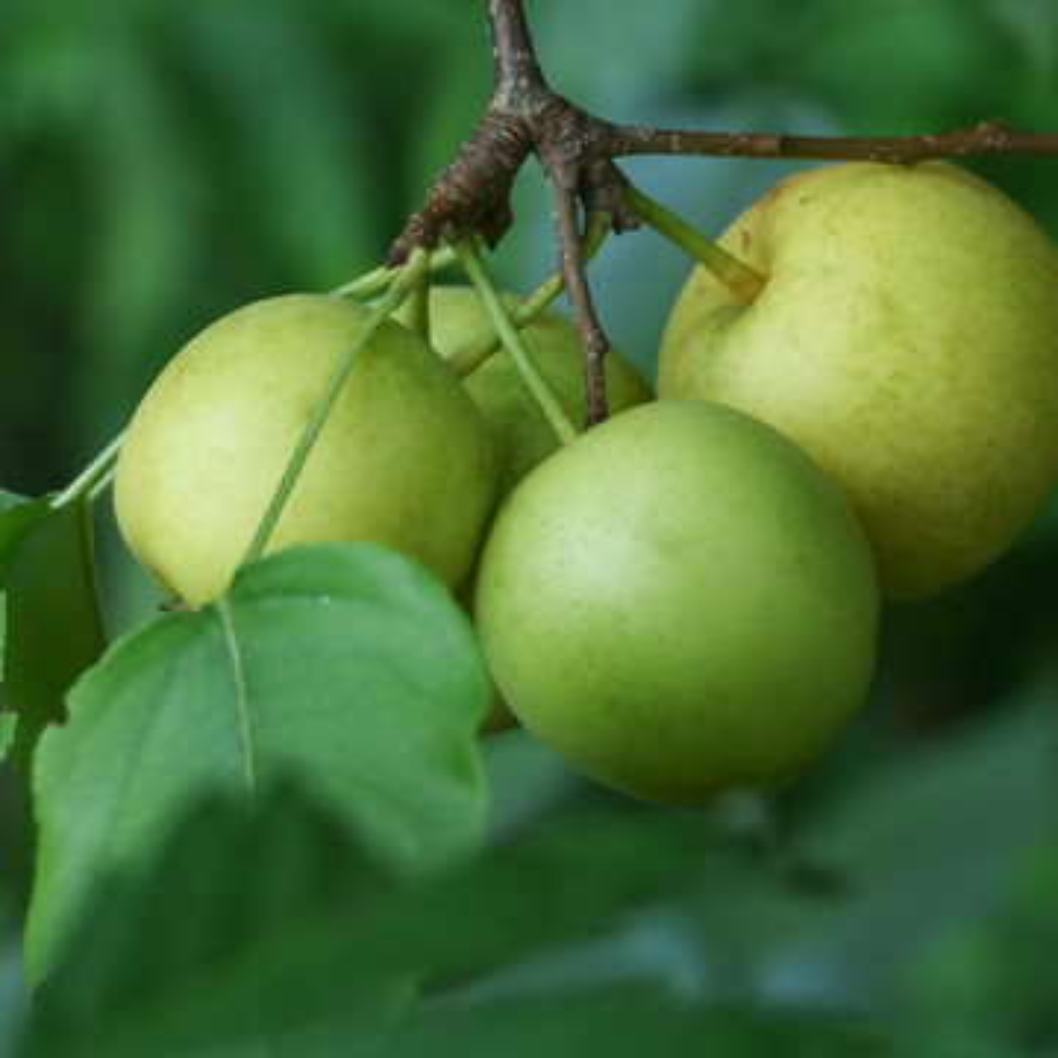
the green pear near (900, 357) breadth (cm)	5.4
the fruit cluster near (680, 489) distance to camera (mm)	335
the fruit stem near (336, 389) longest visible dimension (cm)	4.5
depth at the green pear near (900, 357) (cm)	36.3
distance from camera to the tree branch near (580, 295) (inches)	14.0
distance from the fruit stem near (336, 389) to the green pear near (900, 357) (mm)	74
